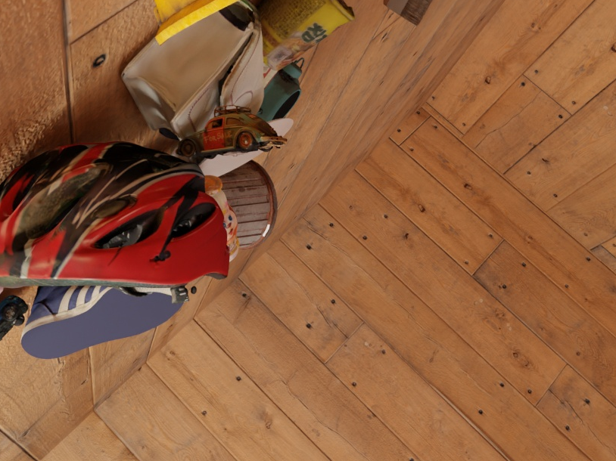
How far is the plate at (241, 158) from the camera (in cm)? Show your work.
Edge pixels: (204, 174), (293, 121)
Physical size ≈ 12.0 cm
Size in the image = √((293 − 204)² + (174 − 121)²) = 104 px
Focal length ≈ 690 px
Depth = focal length × physical size ÷ size in the image = 690 × 12.0 ÷ 104 = 79.6 cm
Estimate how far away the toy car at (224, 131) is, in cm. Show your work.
Edge pixels: (175, 151), (285, 133)
Physical size ≈ 10.7 cm
Size in the image = √((285 − 175)² + (151 − 133)²) = 111 px
Depth = focal length × physical size ÷ size in the image = 690 × 10.7 ÷ 111 = 66.5 cm
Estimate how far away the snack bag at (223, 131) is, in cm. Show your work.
Edge pixels: (174, 152), (278, 133)
Physical size ≈ 14.4 cm
Size in the image = √((278 − 174)² + (152 − 133)²) = 106 px
Depth = focal length × physical size ÷ size in the image = 690 × 14.4 ÷ 106 = 93.7 cm
